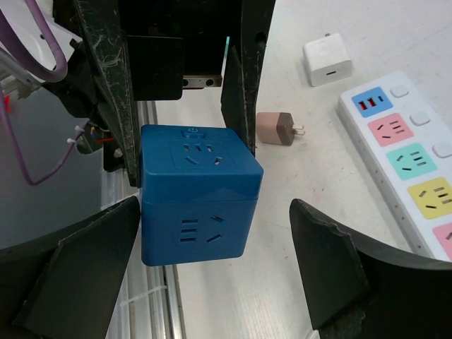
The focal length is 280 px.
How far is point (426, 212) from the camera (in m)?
0.251
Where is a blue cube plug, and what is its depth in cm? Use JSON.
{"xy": [201, 176], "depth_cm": 12.7}
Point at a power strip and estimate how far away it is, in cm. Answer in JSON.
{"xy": [400, 138], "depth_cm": 28.8}
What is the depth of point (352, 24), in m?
0.417
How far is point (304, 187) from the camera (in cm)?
33.5
